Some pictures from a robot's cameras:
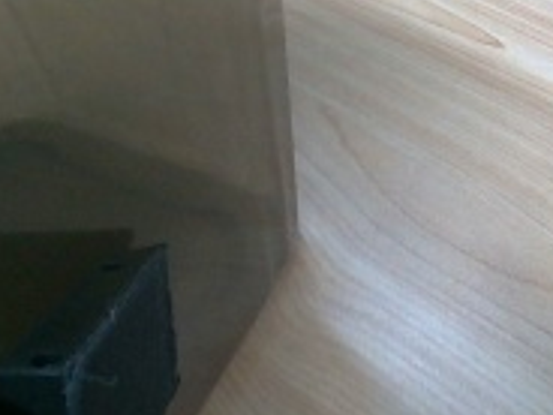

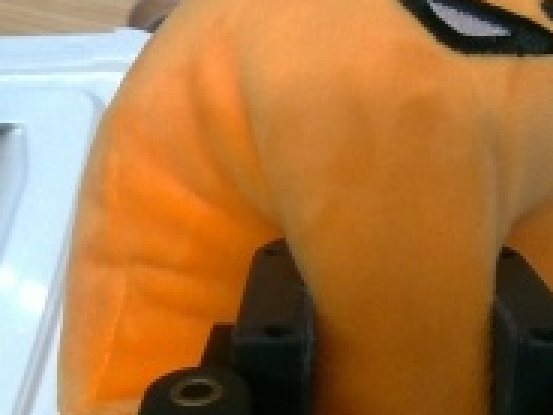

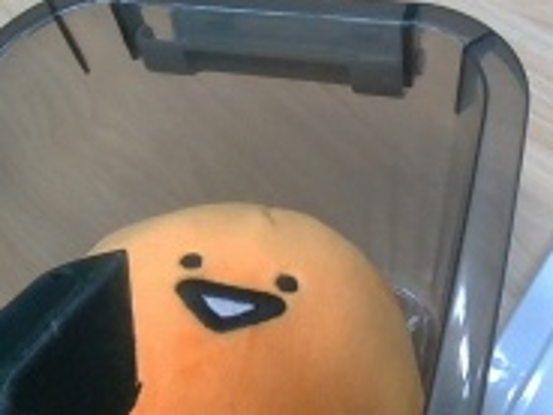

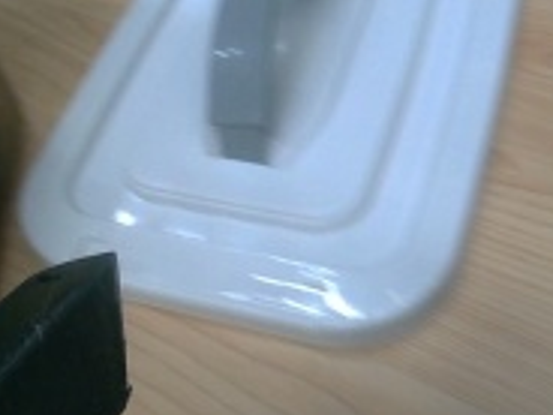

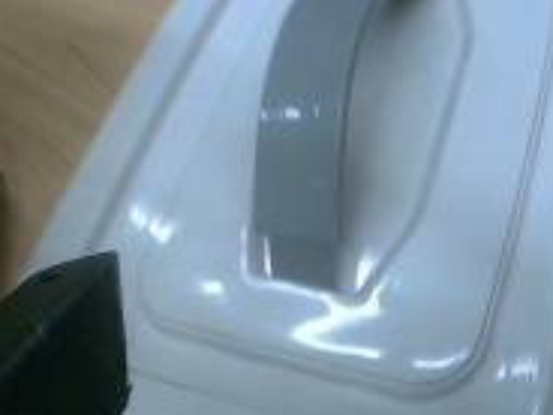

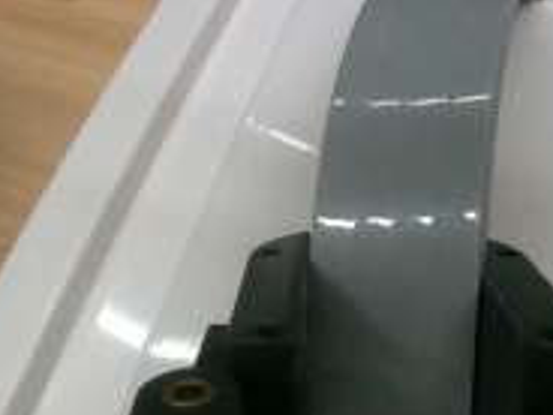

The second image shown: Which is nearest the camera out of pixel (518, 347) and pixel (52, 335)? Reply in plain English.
Checking pixel (518, 347) against pixel (52, 335), the one with less depth is pixel (518, 347).
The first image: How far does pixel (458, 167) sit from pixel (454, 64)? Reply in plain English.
The estimated distance from pixel (458, 167) to pixel (454, 64) is 0.043 metres.
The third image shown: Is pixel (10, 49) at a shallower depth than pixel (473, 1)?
Yep
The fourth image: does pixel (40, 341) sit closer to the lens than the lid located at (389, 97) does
Yep
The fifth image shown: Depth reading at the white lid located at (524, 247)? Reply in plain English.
Seen from the camera, the white lid located at (524, 247) lies at a depth of 0.172 metres.
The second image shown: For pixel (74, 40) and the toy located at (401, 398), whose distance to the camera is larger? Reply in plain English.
From the camera's viewpoint, the farther of pixel (74, 40) and the toy located at (401, 398) is pixel (74, 40).
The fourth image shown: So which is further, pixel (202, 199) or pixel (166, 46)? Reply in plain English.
Of pixel (202, 199) and pixel (166, 46), the camera is farther from pixel (166, 46).
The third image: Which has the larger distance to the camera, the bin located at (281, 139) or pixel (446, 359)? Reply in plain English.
Of the bin located at (281, 139) and pixel (446, 359), the one farther from the camera is the bin located at (281, 139).
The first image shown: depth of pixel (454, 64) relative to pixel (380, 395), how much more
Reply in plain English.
Along the optical axis, pixel (454, 64) lies beyond pixel (380, 395) by 0.064 metres.
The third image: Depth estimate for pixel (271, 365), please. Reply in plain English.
The estimated depth of pixel (271, 365) from the camera is 0.158 metres.
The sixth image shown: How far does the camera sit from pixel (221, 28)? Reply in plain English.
Pixel (221, 28) appears at a camera distance of 0.245 metres.
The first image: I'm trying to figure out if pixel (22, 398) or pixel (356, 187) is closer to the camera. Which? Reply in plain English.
Between pixel (22, 398) and pixel (356, 187), the lens is nearest to pixel (22, 398).
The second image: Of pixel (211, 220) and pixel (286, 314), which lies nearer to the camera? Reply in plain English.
Between pixel (211, 220) and pixel (286, 314), the one more in the foreground is pixel (286, 314).
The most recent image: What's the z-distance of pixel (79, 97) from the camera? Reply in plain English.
Pixel (79, 97) sits 0.236 metres from the camera.
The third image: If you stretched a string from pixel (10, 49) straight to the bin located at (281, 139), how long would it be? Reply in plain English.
The straight-line distance between pixel (10, 49) and the bin located at (281, 139) is 0.090 metres.
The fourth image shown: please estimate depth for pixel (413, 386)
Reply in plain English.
Seen from the camera, pixel (413, 386) lies at a depth of 0.201 metres.
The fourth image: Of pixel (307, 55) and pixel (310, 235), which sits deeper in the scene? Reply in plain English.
Out of pixel (307, 55) and pixel (310, 235), the one further from the camera is pixel (307, 55).
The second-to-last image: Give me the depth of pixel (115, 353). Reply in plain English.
Pixel (115, 353) sits 0.094 metres from the camera.
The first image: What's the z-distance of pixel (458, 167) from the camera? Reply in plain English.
In camera coordinates, pixel (458, 167) has a depth of 0.183 metres.
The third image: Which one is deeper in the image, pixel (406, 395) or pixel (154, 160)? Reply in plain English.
Comparing pixel (406, 395) and pixel (154, 160), the more distant object is pixel (154, 160).
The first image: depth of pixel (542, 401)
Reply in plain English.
Seen from the camera, pixel (542, 401) lies at a depth of 0.138 metres.
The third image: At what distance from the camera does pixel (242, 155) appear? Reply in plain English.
The camera is separated from pixel (242, 155) by 0.251 metres.
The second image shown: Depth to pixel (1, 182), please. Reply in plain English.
The depth of pixel (1, 182) is 0.280 metres.
